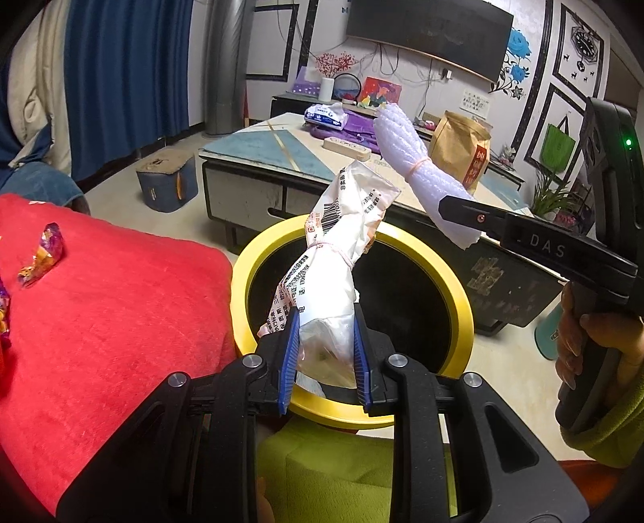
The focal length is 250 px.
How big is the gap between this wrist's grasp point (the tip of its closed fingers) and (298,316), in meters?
0.031

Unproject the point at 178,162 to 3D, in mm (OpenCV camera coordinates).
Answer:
(-708, -461, 1013)

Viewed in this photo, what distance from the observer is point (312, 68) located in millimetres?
1652

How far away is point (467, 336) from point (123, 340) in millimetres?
302

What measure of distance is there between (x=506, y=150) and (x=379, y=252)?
197.4 cm

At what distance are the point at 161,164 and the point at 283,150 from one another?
2.413 ft

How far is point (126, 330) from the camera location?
0.110 meters

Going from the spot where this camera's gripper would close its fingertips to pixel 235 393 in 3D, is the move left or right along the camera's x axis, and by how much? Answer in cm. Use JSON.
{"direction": "left", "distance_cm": 2.5}

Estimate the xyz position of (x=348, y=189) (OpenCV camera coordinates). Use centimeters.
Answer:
(2.0, -5.0, 18.2)

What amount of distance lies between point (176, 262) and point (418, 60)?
2.102 meters

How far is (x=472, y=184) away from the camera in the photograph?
24.81 inches

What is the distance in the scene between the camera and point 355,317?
105 millimetres

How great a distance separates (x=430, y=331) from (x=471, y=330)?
0.246ft

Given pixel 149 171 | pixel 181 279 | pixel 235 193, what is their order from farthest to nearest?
pixel 149 171 → pixel 235 193 → pixel 181 279

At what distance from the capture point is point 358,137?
0.842 meters

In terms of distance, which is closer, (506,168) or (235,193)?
(235,193)

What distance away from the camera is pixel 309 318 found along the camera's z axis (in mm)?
101

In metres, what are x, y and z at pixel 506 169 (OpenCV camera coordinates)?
(1.298, -0.612, 1.309)

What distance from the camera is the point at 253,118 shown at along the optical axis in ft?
7.008

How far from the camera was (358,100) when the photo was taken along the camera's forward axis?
1690 millimetres

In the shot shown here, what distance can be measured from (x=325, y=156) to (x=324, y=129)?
9.15 inches

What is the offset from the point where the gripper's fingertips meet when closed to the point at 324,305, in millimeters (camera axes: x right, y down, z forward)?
(1, -14, -27)

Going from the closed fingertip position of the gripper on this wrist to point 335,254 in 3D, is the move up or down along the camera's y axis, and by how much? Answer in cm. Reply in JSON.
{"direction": "up", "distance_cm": 3.6}

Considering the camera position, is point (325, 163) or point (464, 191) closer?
point (464, 191)

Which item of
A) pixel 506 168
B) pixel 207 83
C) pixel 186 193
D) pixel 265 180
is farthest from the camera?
pixel 207 83

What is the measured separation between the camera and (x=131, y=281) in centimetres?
13.4

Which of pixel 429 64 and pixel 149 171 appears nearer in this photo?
pixel 149 171
